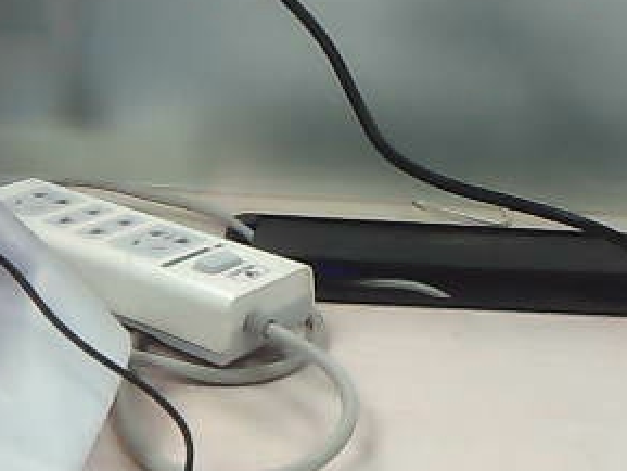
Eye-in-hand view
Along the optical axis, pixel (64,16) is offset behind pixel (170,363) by 0.171 meters.
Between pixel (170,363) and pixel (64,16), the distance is 0.264 meters.
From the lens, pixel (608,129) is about 0.628 meters away.
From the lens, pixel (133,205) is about 0.627 meters away.
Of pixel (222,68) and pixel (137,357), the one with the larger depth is pixel (222,68).
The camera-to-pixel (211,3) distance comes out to 0.606 meters.
